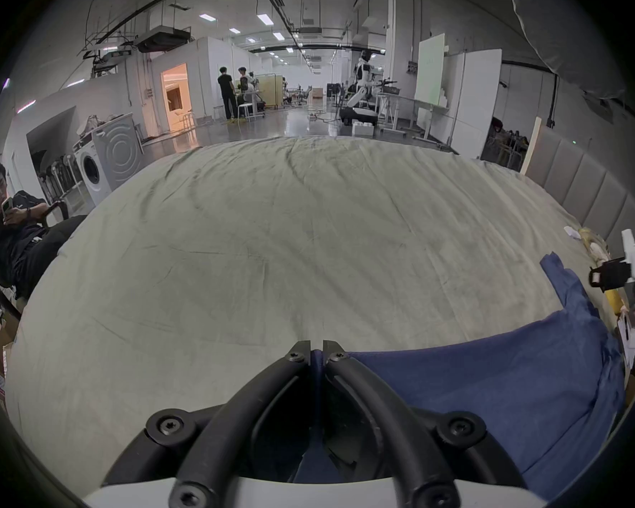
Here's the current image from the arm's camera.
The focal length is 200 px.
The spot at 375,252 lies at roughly 255mm from the camera.
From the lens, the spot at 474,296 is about 203mm away.
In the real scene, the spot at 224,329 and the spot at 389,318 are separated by 162mm, point to point.
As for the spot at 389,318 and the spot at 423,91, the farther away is the spot at 423,91.
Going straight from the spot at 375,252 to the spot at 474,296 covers 144mm.
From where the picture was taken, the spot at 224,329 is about 176mm away.
